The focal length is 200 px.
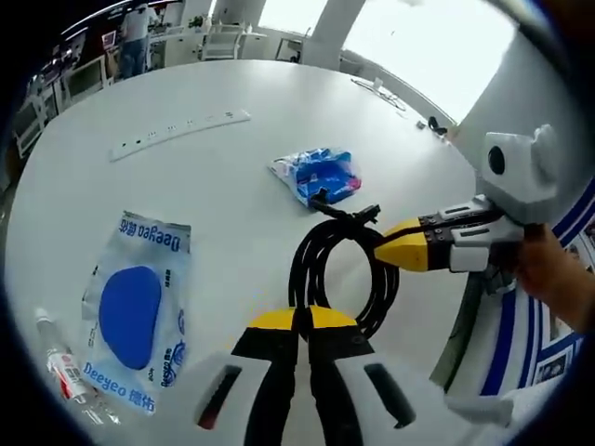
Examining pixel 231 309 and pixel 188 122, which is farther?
pixel 188 122

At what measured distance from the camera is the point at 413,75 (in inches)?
57.62

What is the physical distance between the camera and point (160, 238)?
0.164 m

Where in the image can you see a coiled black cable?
(299,265)

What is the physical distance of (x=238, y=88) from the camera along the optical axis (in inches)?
17.37

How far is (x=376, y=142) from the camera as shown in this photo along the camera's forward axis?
0.490 m

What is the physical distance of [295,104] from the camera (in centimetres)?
46.7

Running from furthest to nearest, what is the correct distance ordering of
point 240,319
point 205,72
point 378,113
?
point 378,113 > point 205,72 > point 240,319

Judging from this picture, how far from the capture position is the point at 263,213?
9.67 inches

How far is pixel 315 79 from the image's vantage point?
716 millimetres

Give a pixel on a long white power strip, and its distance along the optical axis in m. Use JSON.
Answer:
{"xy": [177, 134], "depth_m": 0.275}

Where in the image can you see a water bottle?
(56,362)

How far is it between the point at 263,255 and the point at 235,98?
0.416 m

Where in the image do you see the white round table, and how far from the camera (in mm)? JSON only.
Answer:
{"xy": [233, 209], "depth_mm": 234}

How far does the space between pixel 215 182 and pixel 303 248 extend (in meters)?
0.179

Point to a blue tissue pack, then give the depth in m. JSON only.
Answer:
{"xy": [321, 174], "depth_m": 0.304}

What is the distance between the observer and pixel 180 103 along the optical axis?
333mm

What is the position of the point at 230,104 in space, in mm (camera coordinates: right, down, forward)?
(-170, -273, 376)

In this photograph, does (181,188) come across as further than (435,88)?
No

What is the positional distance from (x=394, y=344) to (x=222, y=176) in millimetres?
329

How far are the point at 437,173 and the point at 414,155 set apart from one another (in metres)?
0.118

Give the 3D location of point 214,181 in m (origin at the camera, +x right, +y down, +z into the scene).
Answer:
(-0.122, -0.055, 0.247)
